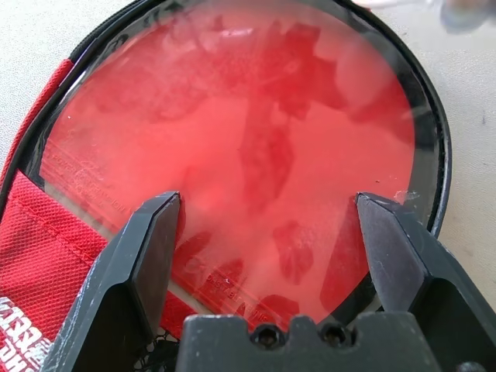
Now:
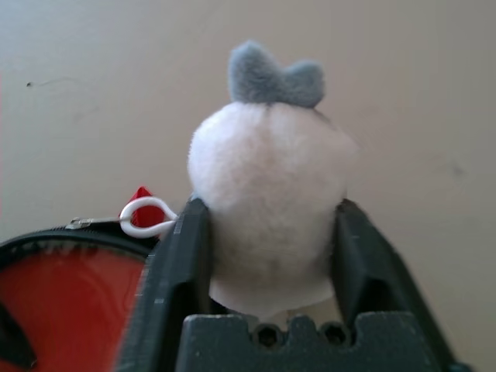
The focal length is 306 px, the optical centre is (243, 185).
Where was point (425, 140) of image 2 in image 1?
out of view
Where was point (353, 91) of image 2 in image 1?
out of view
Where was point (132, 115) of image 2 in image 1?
out of view
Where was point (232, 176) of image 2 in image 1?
out of view
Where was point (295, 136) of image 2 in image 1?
out of view
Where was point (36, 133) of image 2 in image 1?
out of view
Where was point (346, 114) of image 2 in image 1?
out of view
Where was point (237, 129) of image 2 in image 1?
out of view
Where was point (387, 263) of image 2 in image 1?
on the gripper
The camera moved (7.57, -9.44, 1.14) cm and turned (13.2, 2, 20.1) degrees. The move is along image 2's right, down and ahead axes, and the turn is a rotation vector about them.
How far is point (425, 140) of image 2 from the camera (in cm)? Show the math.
Same point in image 1: out of view, so can't triangulate
Depth by eye ≈ 18.5 cm
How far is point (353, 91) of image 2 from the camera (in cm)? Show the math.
Same point in image 1: out of view, so can't triangulate
Depth by eye ≈ 20.9 cm
